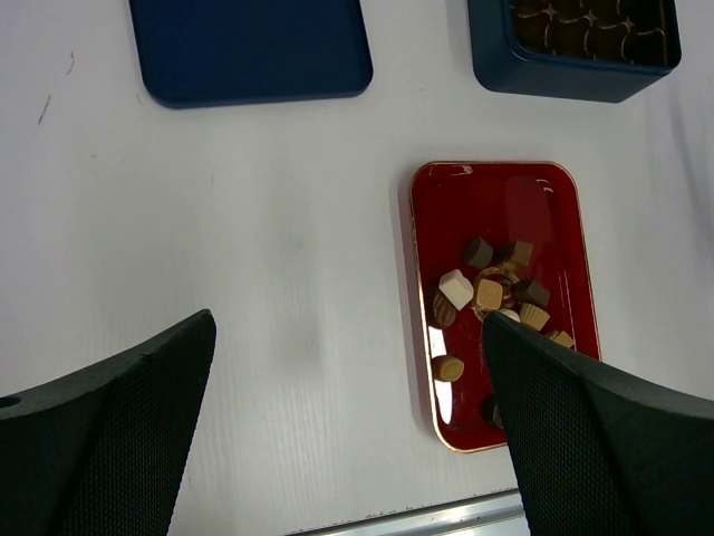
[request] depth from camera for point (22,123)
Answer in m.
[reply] roughly 0.311 metres
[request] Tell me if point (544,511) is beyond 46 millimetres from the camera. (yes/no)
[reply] yes
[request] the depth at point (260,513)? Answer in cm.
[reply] roughly 32.0 centimetres
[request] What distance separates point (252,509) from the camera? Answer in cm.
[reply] roughly 31.9 centimetres
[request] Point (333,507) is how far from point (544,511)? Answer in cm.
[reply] roughly 26.9 centimetres
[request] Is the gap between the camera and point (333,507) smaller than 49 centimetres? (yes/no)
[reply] yes
